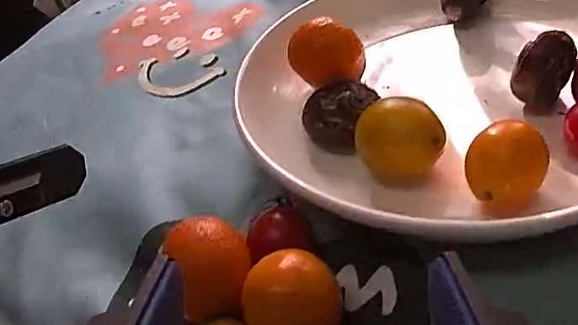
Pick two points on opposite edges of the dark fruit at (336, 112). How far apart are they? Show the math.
Actual size: about 3.8 cm
Edges: (320, 146), (351, 81)
Size in pixels = sqrt((351 - 320)^2 + (146 - 81)^2) = 72 px
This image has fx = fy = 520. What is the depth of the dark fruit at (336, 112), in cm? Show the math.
Depth = focal length * actual size / size in pixels = 520 * 3.8 / 72 = 27.4 cm
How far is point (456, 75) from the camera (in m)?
0.298
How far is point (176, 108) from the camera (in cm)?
35.0
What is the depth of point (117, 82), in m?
0.392
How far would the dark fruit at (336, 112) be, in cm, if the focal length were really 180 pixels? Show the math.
Depth = focal length * actual size / size in pixels = 180 * 3.8 / 72 = 9.5 cm
